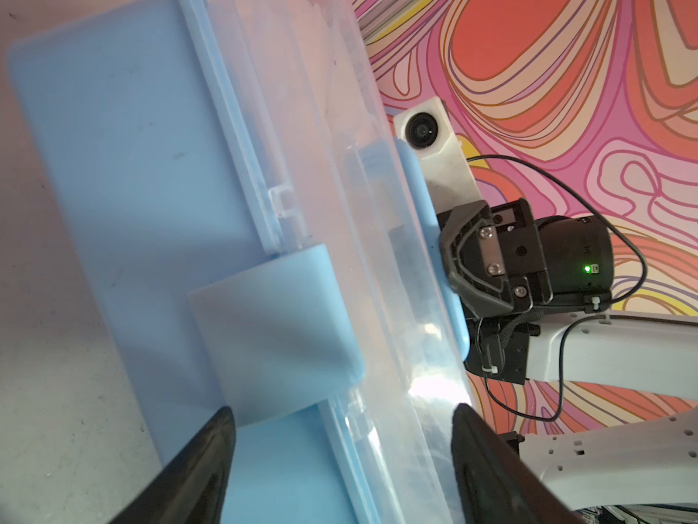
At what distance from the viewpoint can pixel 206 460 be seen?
7.3 centimetres

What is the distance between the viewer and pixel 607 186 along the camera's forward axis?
0.53 meters

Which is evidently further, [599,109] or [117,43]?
[599,109]

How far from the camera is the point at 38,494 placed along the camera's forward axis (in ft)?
0.45

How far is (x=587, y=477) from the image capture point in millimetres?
304

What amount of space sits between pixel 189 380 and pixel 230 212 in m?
0.05

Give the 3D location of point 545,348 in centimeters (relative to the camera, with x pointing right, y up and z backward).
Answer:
(17.4, -7.2, -26.6)

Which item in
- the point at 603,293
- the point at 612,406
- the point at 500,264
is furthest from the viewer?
the point at 612,406

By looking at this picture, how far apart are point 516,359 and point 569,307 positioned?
2.40 inches

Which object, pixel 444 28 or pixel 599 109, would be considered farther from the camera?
pixel 444 28

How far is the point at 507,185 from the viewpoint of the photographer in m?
0.60

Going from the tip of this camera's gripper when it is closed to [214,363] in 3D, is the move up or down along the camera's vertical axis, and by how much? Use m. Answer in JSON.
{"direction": "up", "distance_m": 0.020}

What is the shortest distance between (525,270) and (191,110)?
0.641ft

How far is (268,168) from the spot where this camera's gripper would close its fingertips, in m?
0.08

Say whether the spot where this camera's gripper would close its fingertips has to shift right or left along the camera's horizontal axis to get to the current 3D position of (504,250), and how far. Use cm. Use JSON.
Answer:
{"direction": "right", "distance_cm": 10.4}

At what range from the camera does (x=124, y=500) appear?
0.16 metres

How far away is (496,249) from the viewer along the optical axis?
18.4 centimetres

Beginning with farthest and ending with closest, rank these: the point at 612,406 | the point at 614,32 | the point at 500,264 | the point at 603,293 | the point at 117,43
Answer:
1. the point at 612,406
2. the point at 614,32
3. the point at 603,293
4. the point at 500,264
5. the point at 117,43

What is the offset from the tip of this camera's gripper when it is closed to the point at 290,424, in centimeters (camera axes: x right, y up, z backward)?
(-1.6, -0.1, -0.4)

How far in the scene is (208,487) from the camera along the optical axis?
76 millimetres

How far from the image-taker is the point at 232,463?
97 mm

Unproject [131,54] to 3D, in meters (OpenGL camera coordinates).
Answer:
(-0.070, 0.062, -0.091)

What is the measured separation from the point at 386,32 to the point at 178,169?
29.36 inches

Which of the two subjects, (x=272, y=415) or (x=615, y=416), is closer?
(x=272, y=415)

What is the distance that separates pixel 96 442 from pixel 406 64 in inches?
29.82

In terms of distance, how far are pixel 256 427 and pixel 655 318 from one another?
0.36 m

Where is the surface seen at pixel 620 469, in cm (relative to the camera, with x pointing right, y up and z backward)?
(26.3, -18.8, -29.4)
